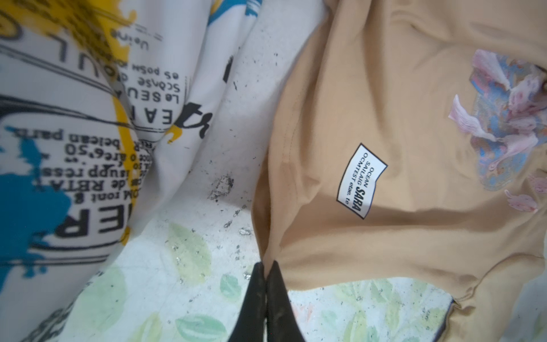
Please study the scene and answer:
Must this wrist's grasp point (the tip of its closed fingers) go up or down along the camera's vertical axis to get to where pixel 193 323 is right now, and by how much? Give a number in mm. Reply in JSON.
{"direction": "down", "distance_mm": 51}

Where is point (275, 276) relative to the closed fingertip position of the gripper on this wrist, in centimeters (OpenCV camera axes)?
(0.4, -0.6, -1.1)

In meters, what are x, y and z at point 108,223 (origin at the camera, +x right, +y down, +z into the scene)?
(-0.060, 0.021, 0.073)

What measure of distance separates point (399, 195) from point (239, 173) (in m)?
0.141

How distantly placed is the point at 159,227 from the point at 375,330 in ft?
0.737

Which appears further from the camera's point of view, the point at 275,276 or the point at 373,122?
the point at 373,122

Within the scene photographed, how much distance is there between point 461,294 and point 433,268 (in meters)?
0.066

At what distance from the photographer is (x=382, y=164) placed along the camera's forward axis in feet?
0.519

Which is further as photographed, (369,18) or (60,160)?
(369,18)

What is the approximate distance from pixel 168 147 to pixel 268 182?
0.214 ft

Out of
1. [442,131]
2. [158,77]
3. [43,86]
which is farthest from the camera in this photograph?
[442,131]

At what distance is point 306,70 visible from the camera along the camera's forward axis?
0.423ft

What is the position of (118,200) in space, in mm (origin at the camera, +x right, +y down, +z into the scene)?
(-59, 13, 76)

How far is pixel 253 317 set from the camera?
6.2 centimetres

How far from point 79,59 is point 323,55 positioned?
0.409 feet

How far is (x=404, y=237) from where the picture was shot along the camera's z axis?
0.558 ft

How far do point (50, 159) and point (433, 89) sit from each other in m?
0.245

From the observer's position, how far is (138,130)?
0.086m

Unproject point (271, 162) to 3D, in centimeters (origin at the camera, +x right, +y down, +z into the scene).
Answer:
(0.3, -0.1, 12.9)

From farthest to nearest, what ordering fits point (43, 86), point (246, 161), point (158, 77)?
point (246, 161) > point (158, 77) > point (43, 86)

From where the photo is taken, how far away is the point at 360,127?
14.9 centimetres

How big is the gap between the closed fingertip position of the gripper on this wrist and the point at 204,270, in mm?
56

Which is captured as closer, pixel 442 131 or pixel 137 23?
pixel 137 23

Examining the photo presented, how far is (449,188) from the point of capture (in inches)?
7.37

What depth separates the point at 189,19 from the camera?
3.29 inches

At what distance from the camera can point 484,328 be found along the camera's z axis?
0.780 ft

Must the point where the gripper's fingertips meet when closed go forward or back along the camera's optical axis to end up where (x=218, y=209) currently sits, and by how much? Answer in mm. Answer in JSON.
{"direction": "forward", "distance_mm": 32}
